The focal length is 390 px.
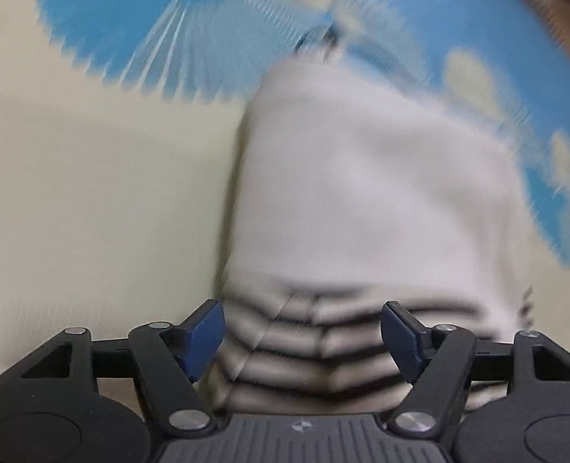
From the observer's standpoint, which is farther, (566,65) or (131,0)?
(566,65)

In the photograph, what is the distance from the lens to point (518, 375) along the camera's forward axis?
6.8 centimetres

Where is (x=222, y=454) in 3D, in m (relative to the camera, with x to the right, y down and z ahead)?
(-0.011, 0.036, 0.054)

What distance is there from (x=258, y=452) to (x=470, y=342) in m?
0.063

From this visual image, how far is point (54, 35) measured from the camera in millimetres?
200

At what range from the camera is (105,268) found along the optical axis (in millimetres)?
182

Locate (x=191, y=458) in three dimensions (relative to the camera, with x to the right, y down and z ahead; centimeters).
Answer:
(-1.5, 3.6, 5.2)

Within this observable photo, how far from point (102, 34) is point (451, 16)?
50.8 cm

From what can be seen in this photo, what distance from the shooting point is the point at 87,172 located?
19.3 centimetres

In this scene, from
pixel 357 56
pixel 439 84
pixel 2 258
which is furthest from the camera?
pixel 439 84

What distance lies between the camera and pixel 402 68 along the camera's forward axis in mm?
372

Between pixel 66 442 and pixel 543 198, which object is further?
pixel 543 198

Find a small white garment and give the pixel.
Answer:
[369, 181]

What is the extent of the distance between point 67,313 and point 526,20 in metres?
1.064

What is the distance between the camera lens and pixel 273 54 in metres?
0.288

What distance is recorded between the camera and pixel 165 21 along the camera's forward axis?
0.810 feet

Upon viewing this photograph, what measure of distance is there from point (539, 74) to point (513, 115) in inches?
10.59

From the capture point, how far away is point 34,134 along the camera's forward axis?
0.597 ft
